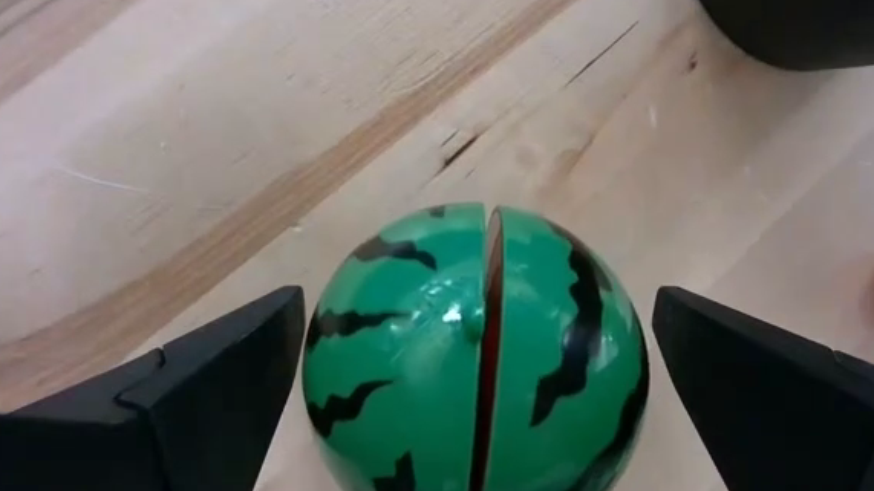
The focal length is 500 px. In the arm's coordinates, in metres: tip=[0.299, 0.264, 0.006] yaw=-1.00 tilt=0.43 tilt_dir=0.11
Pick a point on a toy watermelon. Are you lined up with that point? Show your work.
Toy watermelon: at (481, 351)
Going straight down, the gripper lands at: (491, 312)
Error right in the picture ≈ -0.011 m
Error up in the picture ≈ 0.000 m
Picture right, in the arm's axes = (cos(yaw), sin(yaw)) = (cos(-1.00), sin(-1.00)) = (0.540, -0.841)
Picture up, in the arm's axes = (-sin(yaw), cos(yaw)) = (0.841, 0.540)
Move = error right × picture right + error up × picture up = -0.011 × (0.540, -0.841) + 0.000 × (0.841, 0.540) = (-0.006, 0.009) m
Target = tip + move = (0.299, 0.264) + (-0.006, 0.009) = (0.293, 0.273) m
Length of the move = √((-0.006)² + 0.009²) = 0.011 m
Lined up (within 0.02 m)? 0.011 < 0.02, so yes
